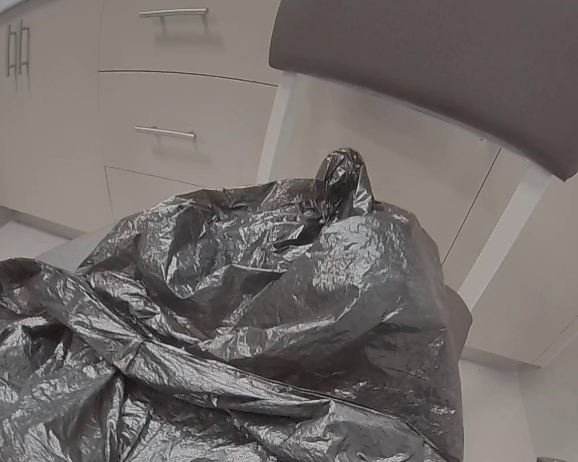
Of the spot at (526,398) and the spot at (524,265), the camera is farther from the spot at (526,398).
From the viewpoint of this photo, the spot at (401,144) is 49.0 centimetres away.
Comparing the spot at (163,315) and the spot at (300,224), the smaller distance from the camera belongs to the spot at (163,315).
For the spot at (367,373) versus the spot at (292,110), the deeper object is the spot at (292,110).
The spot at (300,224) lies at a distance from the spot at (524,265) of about 50.2 centimetres.
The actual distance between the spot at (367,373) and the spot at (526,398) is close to 82.0 centimetres.
